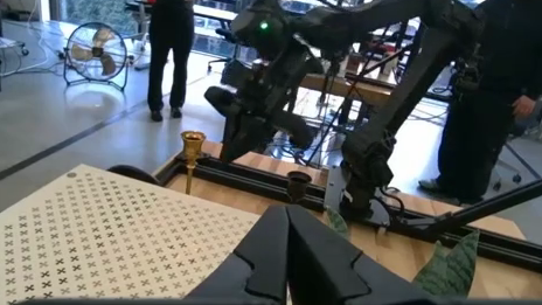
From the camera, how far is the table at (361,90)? Looks like 1.92 m.
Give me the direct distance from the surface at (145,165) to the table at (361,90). I get 1.43 m.
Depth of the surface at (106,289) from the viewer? 0.29 m or so.
